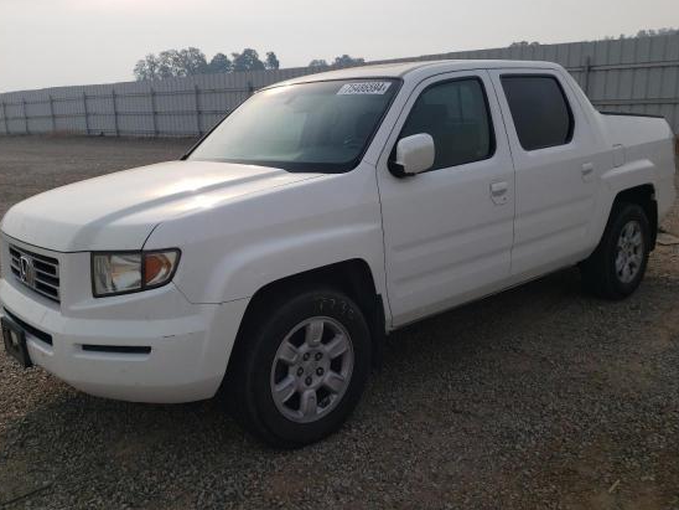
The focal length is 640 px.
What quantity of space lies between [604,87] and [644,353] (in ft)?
47.7

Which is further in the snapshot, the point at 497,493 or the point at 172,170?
the point at 172,170

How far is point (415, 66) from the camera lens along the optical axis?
12.5 feet

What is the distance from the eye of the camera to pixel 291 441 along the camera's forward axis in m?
3.06

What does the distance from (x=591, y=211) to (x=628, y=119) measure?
1.08 m

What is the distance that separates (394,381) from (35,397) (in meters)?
2.11

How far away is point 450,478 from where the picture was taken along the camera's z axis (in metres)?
2.87

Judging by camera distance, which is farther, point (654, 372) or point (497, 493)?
point (654, 372)

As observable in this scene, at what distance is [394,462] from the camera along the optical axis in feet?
9.85

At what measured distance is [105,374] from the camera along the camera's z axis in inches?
106

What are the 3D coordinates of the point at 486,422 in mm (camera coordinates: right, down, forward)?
(765, 873, 3343)

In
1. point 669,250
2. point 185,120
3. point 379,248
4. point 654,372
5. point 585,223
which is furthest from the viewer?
point 185,120

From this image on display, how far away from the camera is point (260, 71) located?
2654cm

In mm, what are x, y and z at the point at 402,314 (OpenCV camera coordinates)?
(341, 325, 3485)

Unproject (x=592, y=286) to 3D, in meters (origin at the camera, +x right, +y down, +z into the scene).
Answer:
(2.01, 0.25, 5.11)

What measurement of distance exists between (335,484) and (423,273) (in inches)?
49.2

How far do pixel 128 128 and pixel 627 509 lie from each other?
34004mm

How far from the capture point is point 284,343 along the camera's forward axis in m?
2.97

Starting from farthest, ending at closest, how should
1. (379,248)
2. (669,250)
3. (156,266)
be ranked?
(669,250), (379,248), (156,266)

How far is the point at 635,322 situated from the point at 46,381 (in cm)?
407

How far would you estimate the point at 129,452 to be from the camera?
123 inches

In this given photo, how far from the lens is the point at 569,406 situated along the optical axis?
349 centimetres

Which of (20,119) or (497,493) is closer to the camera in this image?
(497,493)
